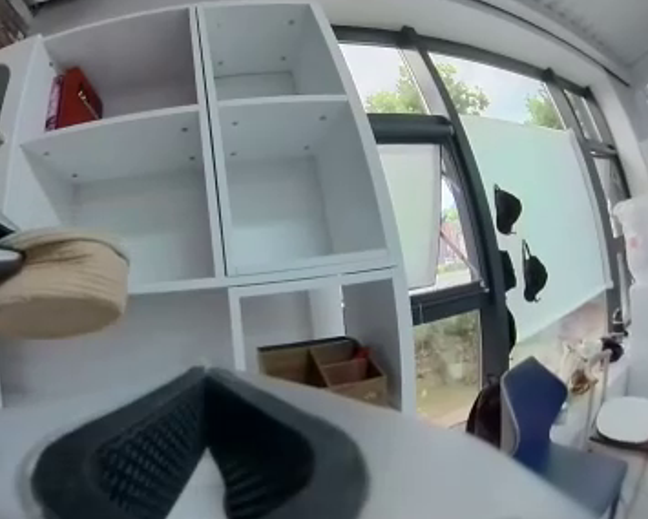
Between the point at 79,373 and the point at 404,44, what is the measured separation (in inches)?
88.12

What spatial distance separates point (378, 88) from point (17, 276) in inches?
68.43

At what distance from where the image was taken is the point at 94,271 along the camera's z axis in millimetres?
223

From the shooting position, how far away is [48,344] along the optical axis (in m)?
0.481

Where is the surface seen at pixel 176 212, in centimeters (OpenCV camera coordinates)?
(-35.7, -11.4, 60.4)

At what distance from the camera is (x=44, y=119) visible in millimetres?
353

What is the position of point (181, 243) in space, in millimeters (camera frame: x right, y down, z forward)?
(-339, -35, 604)

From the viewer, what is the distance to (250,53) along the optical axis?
0.628 m

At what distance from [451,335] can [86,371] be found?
6.119ft

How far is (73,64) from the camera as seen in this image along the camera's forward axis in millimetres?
403

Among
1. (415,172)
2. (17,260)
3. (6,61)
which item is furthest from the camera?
(415,172)

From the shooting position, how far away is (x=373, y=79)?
1453 millimetres

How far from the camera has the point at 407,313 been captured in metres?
0.489

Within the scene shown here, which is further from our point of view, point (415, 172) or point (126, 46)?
point (415, 172)

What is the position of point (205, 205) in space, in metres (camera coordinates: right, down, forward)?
(-0.287, -0.134, 0.629)

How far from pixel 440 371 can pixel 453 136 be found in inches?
51.38

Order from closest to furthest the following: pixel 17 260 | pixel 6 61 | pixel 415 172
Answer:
1. pixel 17 260
2. pixel 6 61
3. pixel 415 172

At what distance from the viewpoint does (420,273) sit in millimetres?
1483

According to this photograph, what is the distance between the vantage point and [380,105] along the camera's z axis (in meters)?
1.438

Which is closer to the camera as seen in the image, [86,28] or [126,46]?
[86,28]

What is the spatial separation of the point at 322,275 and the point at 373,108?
1299mm

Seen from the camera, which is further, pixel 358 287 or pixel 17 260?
pixel 358 287

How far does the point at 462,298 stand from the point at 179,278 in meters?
1.236
